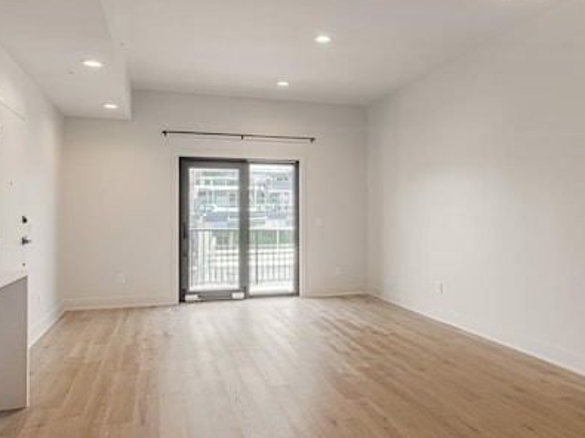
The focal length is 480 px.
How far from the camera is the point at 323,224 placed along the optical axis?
711cm

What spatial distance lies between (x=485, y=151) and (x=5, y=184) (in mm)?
4174

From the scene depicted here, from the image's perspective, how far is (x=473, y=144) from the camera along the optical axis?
4725 mm

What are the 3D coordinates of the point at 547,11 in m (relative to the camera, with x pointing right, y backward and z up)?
(2.06, -3.70, 1.68)

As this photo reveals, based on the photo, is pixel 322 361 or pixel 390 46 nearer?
pixel 322 361

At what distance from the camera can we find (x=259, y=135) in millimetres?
6861

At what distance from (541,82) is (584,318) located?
193cm

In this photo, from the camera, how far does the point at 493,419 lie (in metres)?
2.71

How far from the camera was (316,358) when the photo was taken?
398cm

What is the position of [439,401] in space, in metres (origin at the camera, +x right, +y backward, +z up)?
(0.93, -2.99, -1.15)

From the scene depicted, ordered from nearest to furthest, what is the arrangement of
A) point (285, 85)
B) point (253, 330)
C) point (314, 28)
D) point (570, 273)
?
point (570, 273)
point (314, 28)
point (253, 330)
point (285, 85)

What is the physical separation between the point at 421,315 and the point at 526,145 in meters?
2.44

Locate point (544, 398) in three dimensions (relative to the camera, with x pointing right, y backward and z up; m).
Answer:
(1.62, -2.98, -1.16)

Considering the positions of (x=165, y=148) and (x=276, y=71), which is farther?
(x=165, y=148)

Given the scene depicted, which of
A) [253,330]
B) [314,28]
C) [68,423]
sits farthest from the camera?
[253,330]

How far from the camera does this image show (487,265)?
450 centimetres

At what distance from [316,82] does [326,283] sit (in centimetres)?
291

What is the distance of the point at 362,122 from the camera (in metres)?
7.22

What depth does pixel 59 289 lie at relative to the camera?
6.19m

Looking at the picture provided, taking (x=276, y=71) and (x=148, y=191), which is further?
(x=148, y=191)

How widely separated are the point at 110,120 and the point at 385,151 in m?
3.69

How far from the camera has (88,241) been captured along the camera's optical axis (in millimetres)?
6462

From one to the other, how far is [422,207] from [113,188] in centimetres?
399
